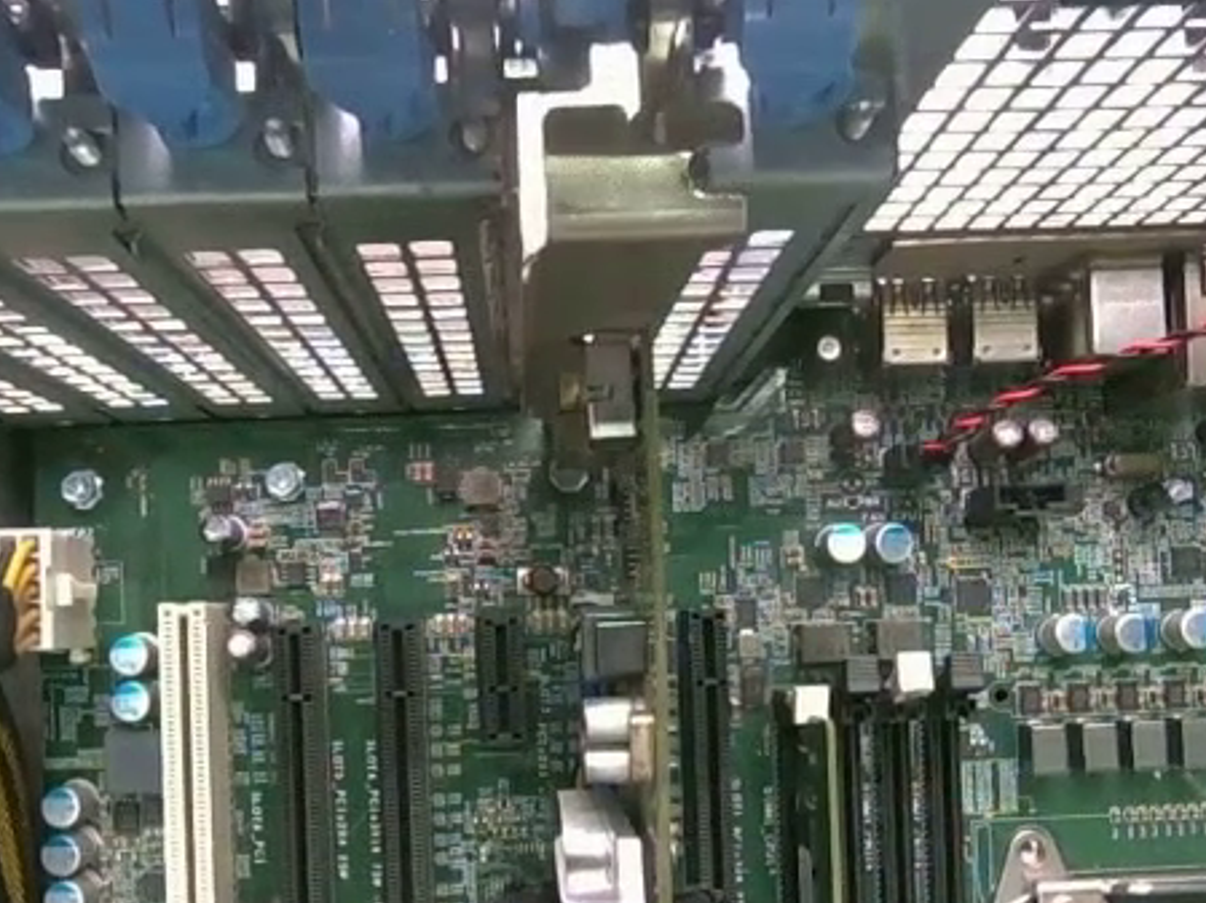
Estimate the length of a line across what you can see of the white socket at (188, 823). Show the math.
Real span ≈ 1.3 cm
Edge pixels: (163, 824), (230, 823)
Span in pixels = √((230 − 163)² + (824 − 823)²) = 67 px
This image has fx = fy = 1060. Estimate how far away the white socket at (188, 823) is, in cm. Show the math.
Depth = focal length × real span ÷ span in pixels = 1060 × 1.3 ÷ 67 = 20.6 cm
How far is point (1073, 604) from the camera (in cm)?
22.0
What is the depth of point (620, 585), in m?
0.218
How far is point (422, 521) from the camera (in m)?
0.218
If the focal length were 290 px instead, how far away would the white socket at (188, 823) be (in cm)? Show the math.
Depth = focal length × real span ÷ span in pixels = 290 × 1.3 ÷ 67 = 5.6 cm
